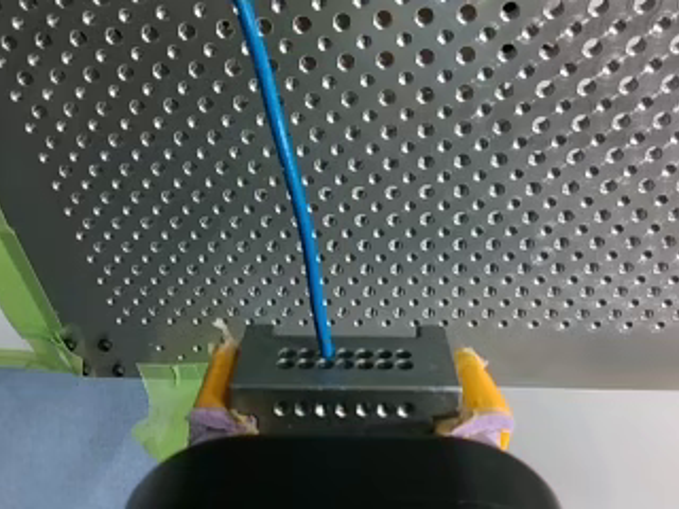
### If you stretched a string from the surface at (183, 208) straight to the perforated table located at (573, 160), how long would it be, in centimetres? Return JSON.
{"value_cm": 23.5}

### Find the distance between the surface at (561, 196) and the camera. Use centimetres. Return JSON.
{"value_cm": 36.7}

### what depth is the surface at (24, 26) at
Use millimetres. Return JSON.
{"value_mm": 339}

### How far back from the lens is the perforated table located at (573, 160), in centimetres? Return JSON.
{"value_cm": 35.4}

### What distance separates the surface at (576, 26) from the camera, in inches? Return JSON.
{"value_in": 12.2}

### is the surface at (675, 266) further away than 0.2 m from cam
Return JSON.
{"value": true}

